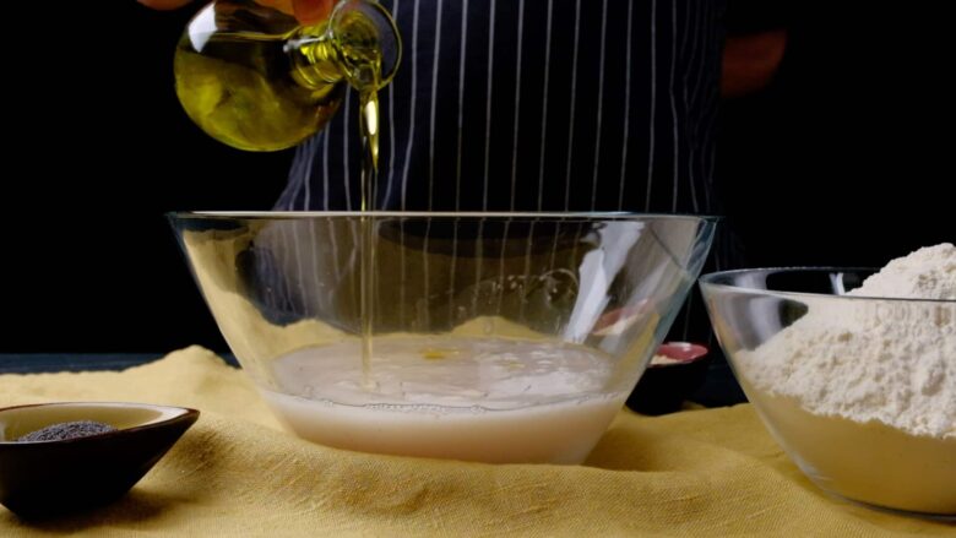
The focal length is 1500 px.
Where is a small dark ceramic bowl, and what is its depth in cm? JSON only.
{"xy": [671, 378], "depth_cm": 78.0}
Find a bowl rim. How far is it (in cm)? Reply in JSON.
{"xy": [425, 216], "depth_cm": 67.1}
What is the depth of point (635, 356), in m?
0.70
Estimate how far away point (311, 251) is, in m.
0.69
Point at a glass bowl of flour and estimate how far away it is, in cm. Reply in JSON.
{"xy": [852, 371], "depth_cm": 60.8}
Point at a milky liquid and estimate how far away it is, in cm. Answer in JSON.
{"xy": [451, 397], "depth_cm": 65.9}
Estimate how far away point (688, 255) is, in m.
0.70
